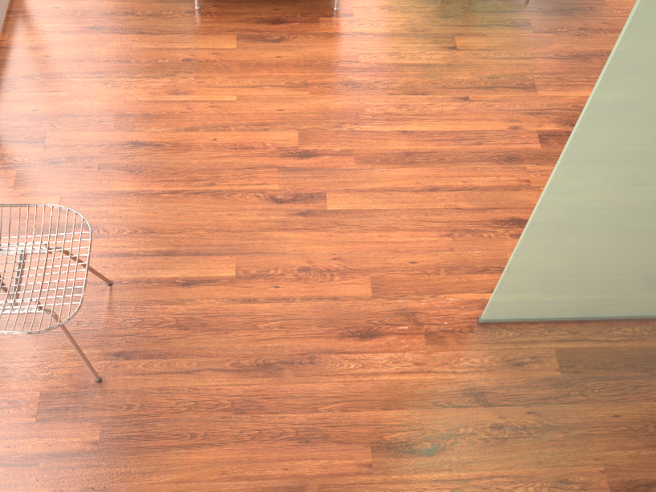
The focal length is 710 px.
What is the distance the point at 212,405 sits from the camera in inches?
106

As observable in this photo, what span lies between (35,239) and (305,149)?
1.31 m

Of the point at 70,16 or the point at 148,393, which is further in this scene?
the point at 70,16

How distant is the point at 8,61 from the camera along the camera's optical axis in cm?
372

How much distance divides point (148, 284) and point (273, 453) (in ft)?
2.99

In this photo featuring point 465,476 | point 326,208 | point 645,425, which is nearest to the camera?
point 465,476

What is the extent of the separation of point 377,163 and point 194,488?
176 cm

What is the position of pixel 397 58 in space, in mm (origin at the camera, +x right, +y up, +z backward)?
(375, 1010, -3925)

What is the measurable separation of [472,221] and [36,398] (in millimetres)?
2018

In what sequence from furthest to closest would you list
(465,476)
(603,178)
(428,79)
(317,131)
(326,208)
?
(428,79) → (317,131) → (326,208) → (465,476) → (603,178)

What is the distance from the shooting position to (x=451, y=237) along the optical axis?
323 centimetres

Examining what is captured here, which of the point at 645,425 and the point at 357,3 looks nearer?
the point at 645,425

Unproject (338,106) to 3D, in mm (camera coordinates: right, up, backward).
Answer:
(51, 712, -3683)

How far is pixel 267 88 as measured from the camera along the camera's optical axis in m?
3.73

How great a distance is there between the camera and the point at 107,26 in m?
3.93

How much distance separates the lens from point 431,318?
298cm

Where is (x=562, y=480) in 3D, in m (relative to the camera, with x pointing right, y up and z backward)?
(0.87, -0.87, -2.60)

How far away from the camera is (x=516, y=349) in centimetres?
291

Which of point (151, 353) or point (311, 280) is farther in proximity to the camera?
point (311, 280)

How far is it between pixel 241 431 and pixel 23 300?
0.91 meters

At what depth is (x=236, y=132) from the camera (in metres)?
3.53

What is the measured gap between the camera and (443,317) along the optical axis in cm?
298

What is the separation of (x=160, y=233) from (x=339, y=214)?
811 millimetres
